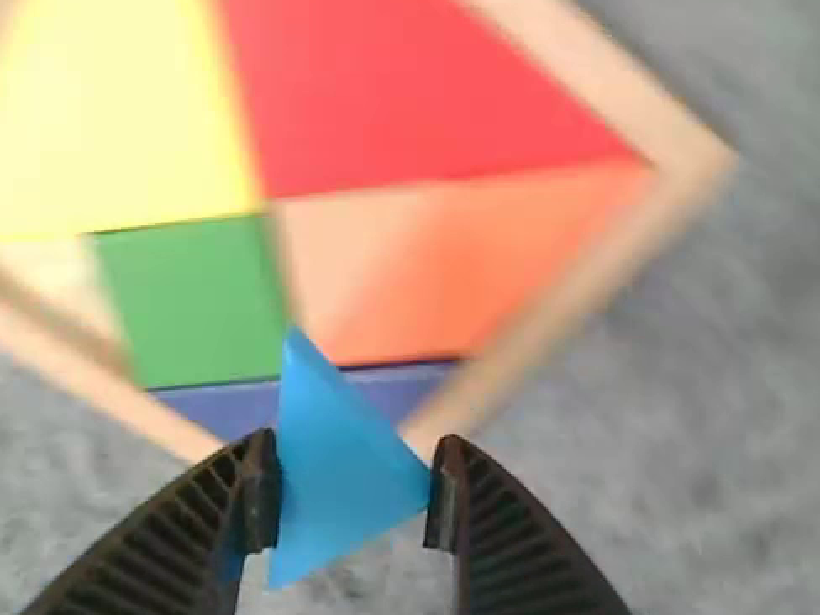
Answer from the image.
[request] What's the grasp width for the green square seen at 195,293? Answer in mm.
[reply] approx. 34 millimeters
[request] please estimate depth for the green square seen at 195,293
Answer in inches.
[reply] approx. 6.1 inches
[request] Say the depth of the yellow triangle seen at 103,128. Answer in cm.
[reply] approx. 14.0 centimeters
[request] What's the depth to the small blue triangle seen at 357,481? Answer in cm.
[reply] approx. 12.7 centimeters
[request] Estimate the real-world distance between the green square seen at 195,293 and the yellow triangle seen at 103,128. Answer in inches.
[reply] approx. 1.4 inches
